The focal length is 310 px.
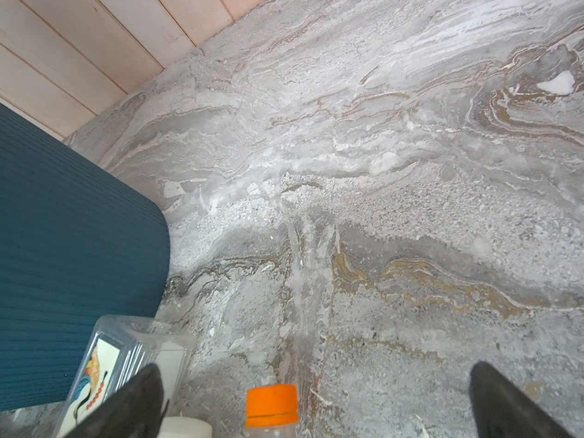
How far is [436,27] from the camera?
0.267m

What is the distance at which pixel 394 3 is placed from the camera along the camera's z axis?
301 mm

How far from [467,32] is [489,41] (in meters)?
0.022

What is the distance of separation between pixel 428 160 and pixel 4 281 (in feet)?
0.937

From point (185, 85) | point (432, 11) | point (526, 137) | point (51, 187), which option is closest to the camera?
point (526, 137)

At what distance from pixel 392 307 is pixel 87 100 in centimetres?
56.2

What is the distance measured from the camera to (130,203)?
11.81 inches

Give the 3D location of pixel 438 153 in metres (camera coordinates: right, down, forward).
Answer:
(0.111, -0.047, 0.225)

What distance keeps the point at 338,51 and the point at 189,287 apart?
26.4 centimetres

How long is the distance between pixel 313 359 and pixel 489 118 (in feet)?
0.679

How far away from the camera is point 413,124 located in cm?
24.4

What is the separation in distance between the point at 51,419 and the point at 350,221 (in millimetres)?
327

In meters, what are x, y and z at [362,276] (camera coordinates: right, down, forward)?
(0.051, 0.038, 0.221)

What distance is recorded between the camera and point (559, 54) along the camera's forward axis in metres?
0.208

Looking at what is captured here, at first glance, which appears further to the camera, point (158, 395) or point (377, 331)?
point (377, 331)

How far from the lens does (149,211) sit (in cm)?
32.3

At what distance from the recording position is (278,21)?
38.1 cm

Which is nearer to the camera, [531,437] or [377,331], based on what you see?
[531,437]

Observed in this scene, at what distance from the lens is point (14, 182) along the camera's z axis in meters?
0.205

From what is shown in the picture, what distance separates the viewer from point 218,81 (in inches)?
15.40

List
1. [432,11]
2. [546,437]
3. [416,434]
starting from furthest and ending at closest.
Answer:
[432,11] > [416,434] > [546,437]

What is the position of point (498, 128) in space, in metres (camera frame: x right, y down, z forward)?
(0.150, -0.061, 0.210)
